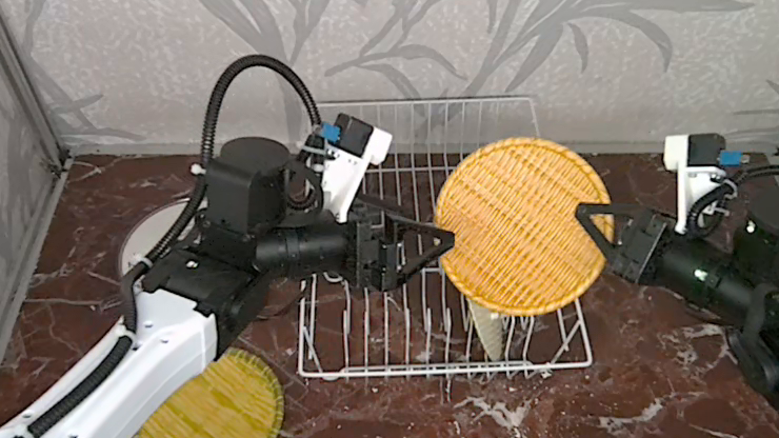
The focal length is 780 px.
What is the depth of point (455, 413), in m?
0.952
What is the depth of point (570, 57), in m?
1.154
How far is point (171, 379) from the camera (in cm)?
55.4
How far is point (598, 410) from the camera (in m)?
0.960
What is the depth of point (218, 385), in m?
0.963
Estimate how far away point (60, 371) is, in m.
0.992
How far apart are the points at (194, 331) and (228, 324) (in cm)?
4.7
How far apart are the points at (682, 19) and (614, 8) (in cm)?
10.5
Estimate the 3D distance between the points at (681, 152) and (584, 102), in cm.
54.0
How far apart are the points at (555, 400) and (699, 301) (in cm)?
33.4
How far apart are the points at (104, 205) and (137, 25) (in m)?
0.274
